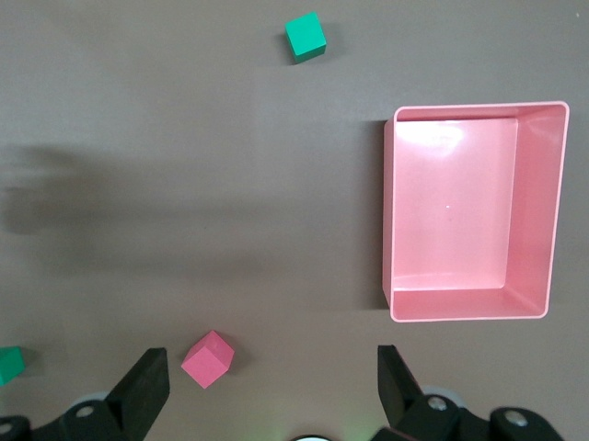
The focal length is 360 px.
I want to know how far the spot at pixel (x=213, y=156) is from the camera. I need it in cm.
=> Around 60.8cm.
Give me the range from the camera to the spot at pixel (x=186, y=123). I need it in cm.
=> Close to 59.7cm.
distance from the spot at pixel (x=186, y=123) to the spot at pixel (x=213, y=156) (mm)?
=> About 70mm apart.
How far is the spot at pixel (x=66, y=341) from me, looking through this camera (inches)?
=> Estimated at 26.7in.
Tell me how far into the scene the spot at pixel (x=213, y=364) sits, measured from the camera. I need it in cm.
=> Maybe 60.9cm.
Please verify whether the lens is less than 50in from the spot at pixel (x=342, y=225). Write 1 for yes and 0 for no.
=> 1
